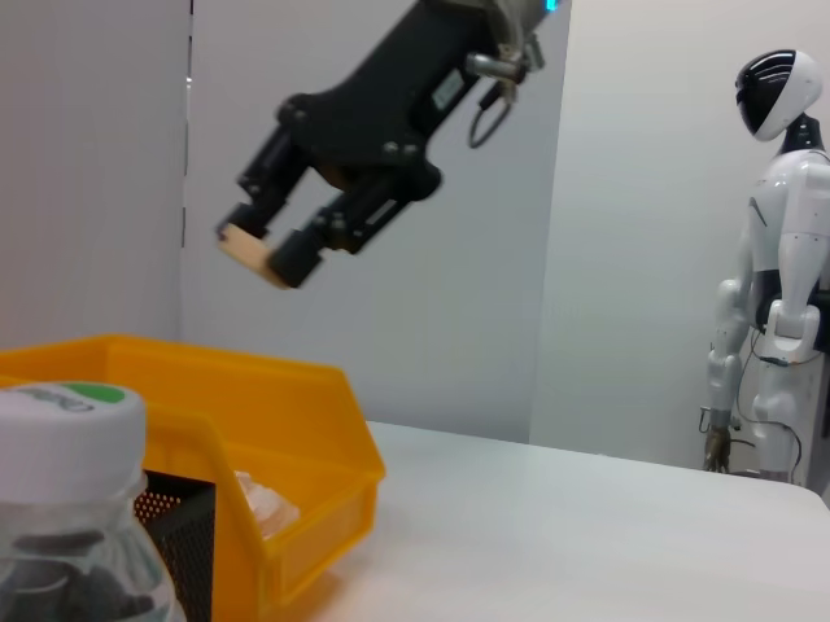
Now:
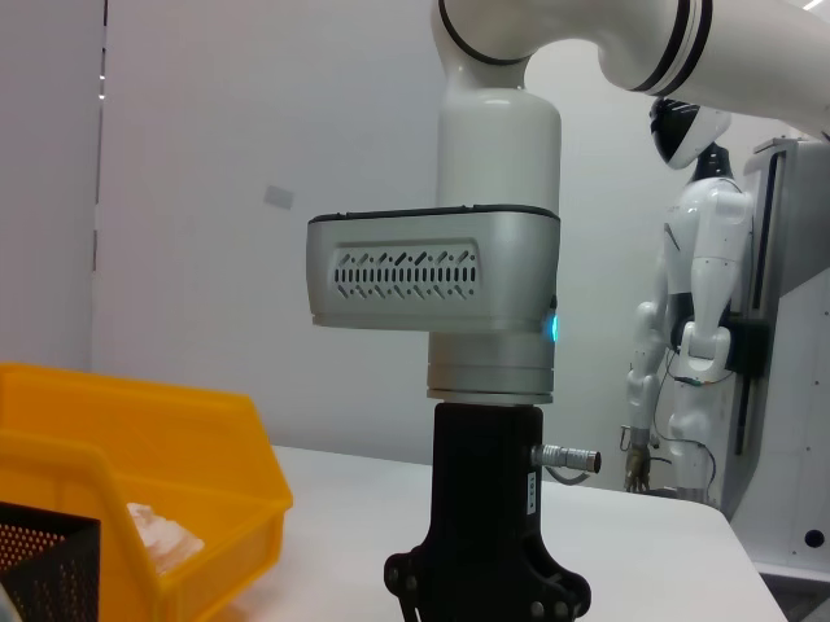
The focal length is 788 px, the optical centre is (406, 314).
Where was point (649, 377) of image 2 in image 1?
[731, 357]
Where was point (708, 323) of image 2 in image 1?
[796, 301]
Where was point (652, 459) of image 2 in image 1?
[733, 441]
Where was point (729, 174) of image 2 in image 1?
[820, 146]
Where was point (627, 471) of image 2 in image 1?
[706, 453]
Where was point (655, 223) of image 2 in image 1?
[742, 197]
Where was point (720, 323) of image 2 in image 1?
[809, 301]
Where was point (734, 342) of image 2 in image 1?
[823, 321]
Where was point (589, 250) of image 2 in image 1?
[668, 227]
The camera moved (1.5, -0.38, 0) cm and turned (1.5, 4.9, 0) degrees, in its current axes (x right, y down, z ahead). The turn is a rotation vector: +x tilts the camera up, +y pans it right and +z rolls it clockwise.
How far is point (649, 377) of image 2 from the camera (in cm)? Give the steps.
Match in image 1: (731, 357)
Lens distortion: small
Corrected for the turn = (731, 357) rotated by (-1.5, -4.9, 0) degrees = (655, 376)
Shift in x = 655 − 649 = 6 px, too small to triangulate
Depth by eye ≈ 221.8 cm
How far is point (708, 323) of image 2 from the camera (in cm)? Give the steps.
Match in image 1: (796, 301)
Lens distortion: small
Corrected for the turn = (796, 301) rotated by (-1.5, -4.9, 0) degrees = (715, 322)
Shift in x = 715 − 708 = 7 px, too small to triangulate
Depth by eye ≈ 174.6 cm
